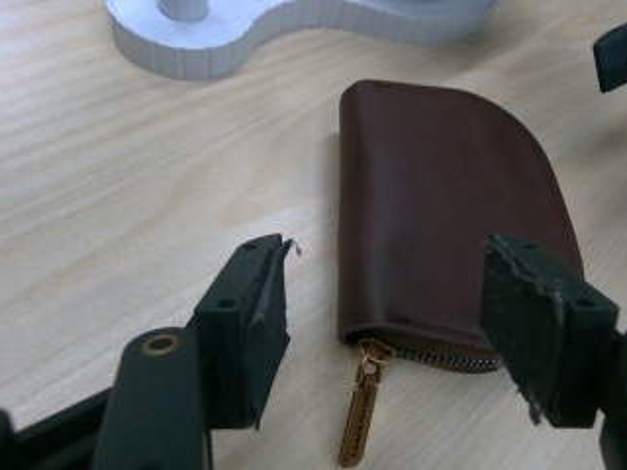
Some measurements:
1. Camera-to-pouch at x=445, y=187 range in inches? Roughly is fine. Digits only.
6
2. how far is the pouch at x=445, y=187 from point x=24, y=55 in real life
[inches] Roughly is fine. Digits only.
7
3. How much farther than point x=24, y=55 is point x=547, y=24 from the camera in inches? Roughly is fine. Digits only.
4
